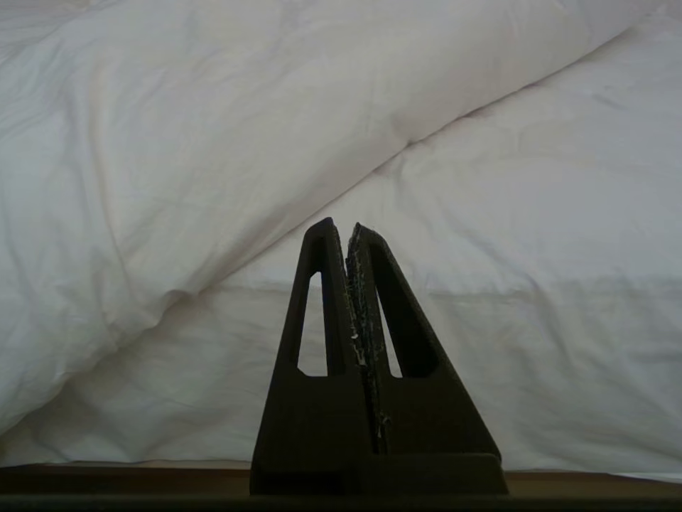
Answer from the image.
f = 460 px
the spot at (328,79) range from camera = 389 millimetres.
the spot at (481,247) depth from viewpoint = 370 millimetres.
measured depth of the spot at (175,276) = 314 millimetres.
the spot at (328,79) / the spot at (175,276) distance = 209 millimetres.
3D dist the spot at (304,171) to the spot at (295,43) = 169 millimetres.
